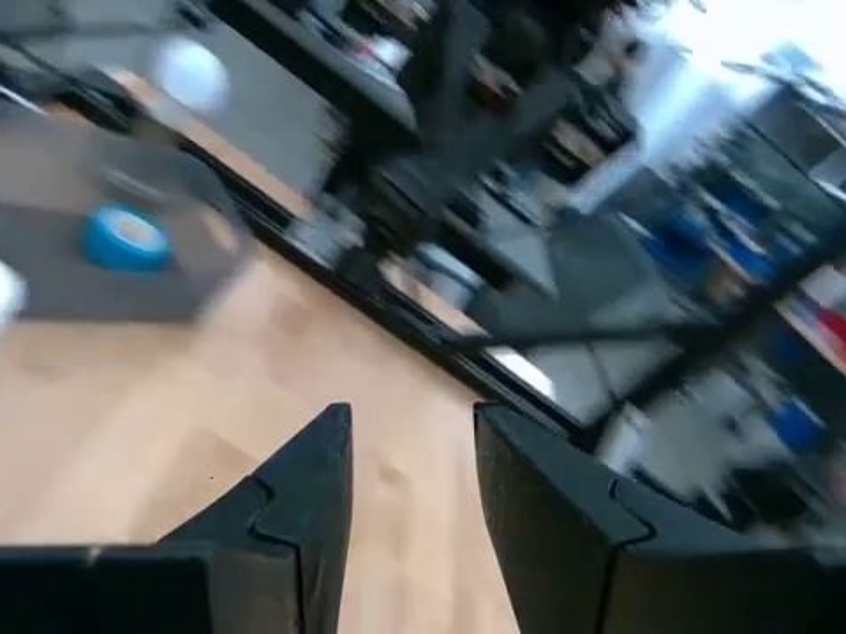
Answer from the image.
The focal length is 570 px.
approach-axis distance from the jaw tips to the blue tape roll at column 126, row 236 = 14.2 in
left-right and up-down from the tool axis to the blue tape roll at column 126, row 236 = Left by 7.9 in, then down by 1.5 in
